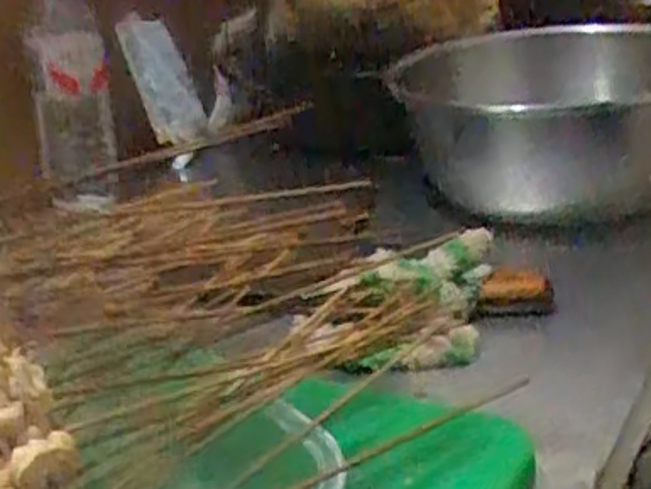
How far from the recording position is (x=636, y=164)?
0.731m

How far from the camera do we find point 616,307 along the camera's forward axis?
63.5cm

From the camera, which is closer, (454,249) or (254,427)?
(254,427)

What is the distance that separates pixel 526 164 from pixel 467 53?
0.179 metres

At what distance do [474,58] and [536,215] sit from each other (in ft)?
0.626

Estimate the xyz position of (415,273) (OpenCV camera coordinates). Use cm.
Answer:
(5.8, 1.9, 60.9)

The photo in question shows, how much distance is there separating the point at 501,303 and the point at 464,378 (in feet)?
0.239

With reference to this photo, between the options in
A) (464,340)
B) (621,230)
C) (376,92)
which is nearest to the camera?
(464,340)

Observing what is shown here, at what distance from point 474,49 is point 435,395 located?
0.400m

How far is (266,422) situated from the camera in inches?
15.81

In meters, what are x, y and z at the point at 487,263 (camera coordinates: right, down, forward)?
(0.110, 0.013, 0.634)

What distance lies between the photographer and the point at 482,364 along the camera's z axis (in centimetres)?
58.0

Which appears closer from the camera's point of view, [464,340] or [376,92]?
[464,340]

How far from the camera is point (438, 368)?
568 mm

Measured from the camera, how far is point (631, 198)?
28.23 inches

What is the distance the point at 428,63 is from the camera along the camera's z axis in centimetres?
81.1

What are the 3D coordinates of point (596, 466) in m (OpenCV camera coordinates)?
(0.137, 0.112, 0.472)

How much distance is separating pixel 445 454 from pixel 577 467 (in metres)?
0.071

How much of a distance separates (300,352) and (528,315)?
0.163 m

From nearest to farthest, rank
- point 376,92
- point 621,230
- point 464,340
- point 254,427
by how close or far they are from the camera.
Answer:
point 254,427
point 464,340
point 621,230
point 376,92

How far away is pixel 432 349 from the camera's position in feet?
1.879

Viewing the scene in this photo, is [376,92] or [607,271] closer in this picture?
[607,271]

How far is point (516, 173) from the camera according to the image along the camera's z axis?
69.9cm
